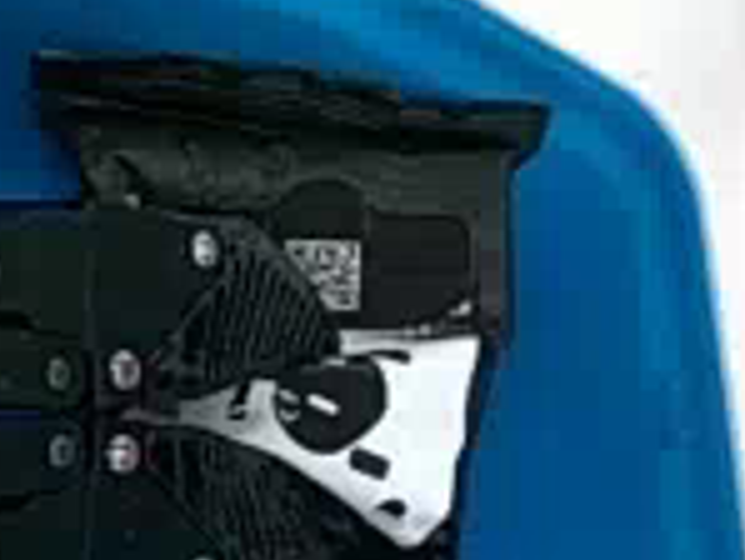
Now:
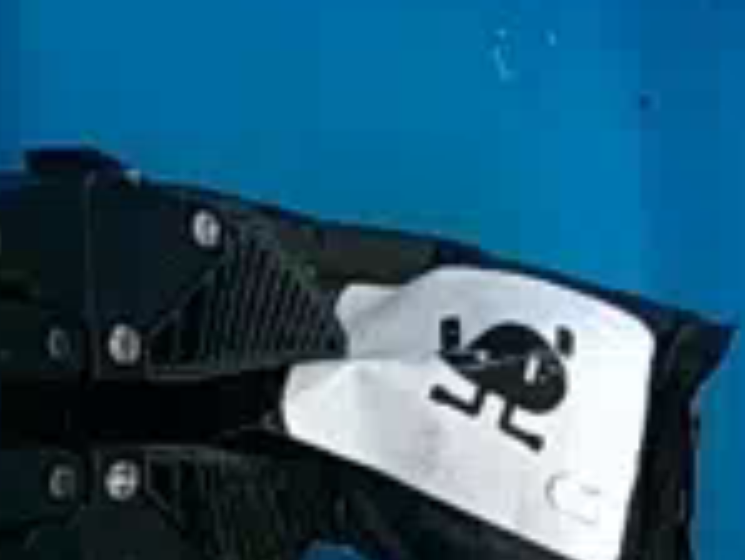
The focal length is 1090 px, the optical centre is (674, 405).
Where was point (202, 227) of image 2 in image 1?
moved
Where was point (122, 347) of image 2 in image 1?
moved
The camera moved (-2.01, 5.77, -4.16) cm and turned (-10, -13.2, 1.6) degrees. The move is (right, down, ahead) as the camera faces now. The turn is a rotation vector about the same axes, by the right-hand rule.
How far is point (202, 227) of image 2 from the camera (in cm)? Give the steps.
Same point in image 1: it moved, so can't triangulate
Depth by eye: about 14.2 cm
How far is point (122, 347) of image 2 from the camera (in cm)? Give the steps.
Same point in image 1: it moved, so can't triangulate
Depth by eye: about 13.5 cm
